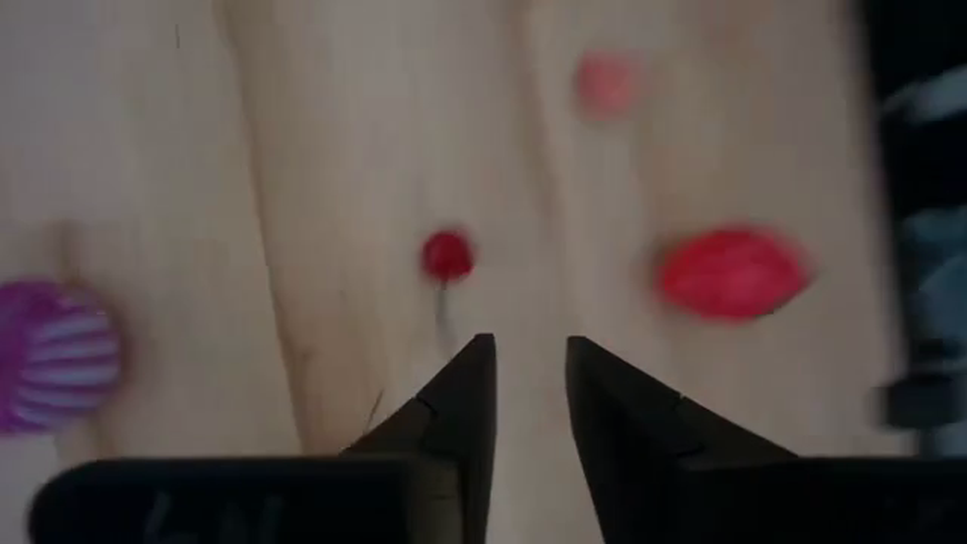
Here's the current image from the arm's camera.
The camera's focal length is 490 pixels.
After rotating the frame by 180°, which direction from the large red oval fruit at pixel [733, 274], right or left, would you look to find the small red cherry at pixel [447, 251]? Format: JSON
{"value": "right"}

Does dragging the large red oval fruit at pixel [733, 274] rightward take it away from the middle of the image? Format: JSON
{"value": "yes"}

